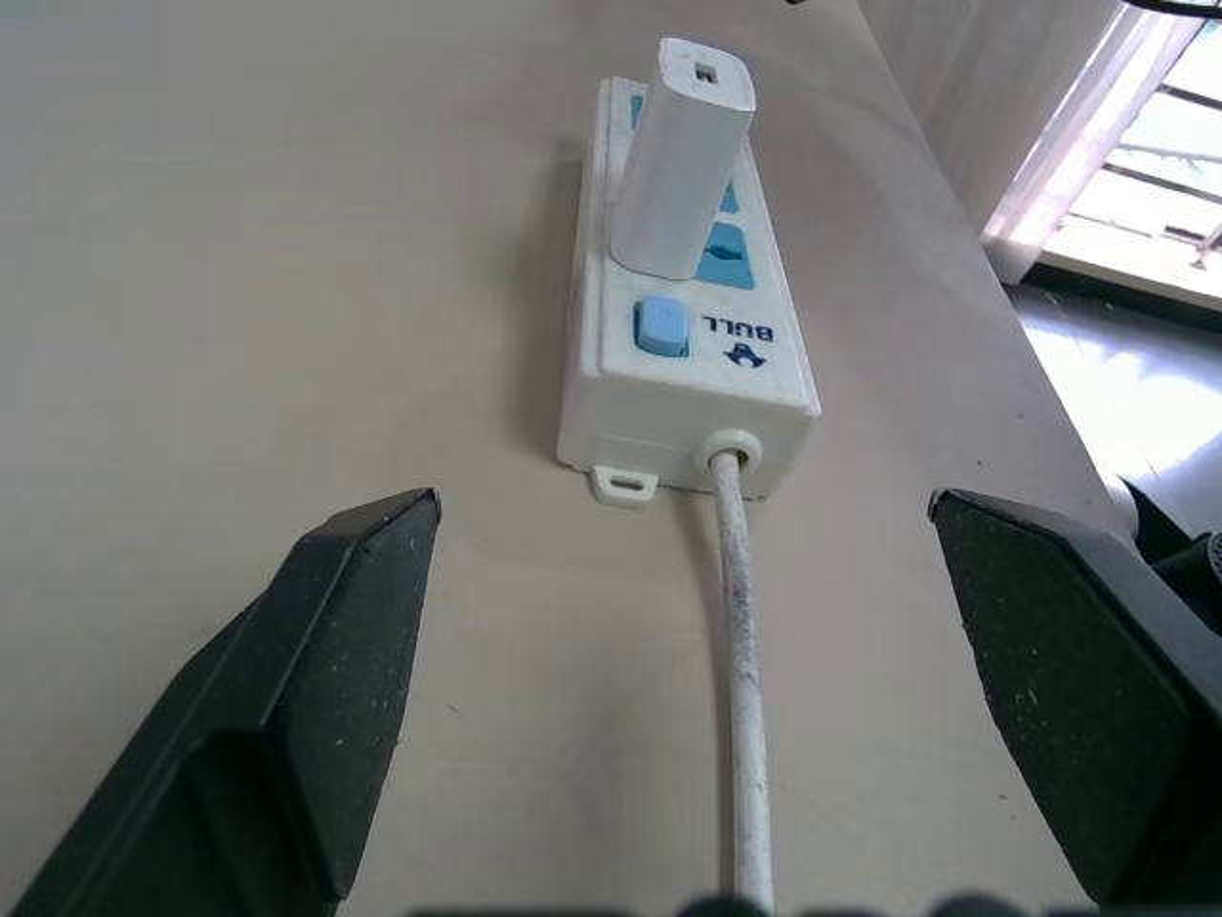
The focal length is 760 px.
how wide the blue switch at (659, 319) is, in centimeters?
=> roughly 1.3 cm
